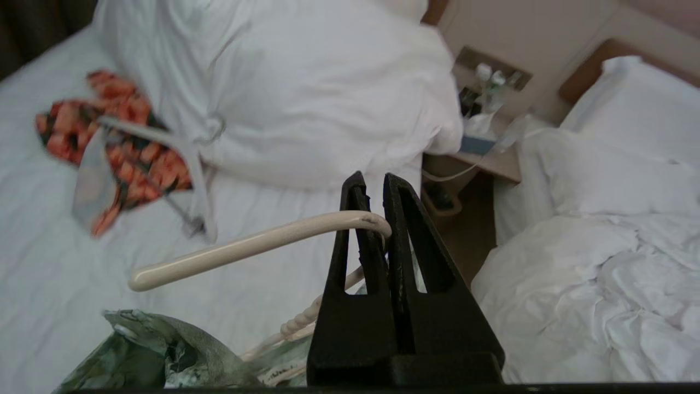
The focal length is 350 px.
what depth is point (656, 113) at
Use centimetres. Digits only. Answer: 140.6
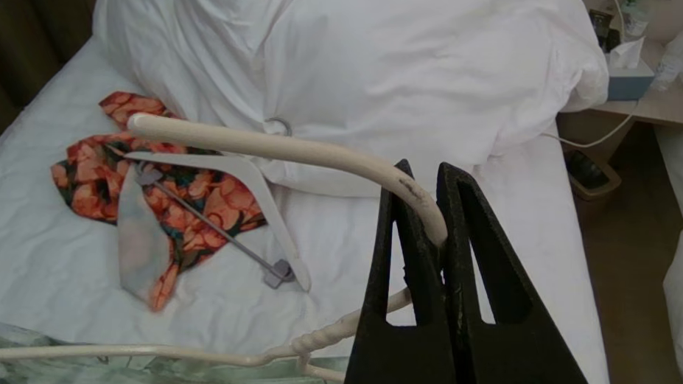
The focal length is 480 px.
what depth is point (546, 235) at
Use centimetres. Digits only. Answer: 89.7
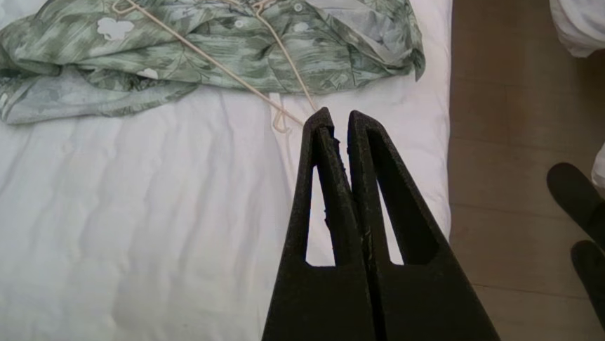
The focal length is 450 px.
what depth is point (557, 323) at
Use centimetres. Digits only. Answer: 106.2
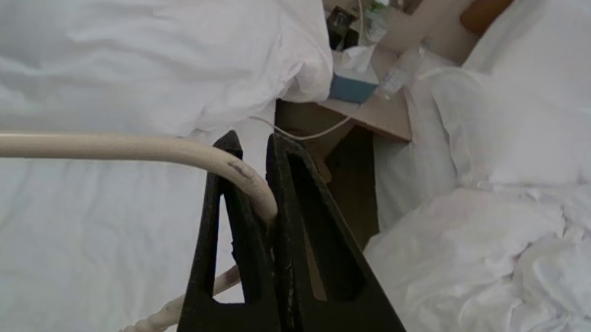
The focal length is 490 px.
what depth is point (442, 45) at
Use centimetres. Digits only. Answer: 178.9
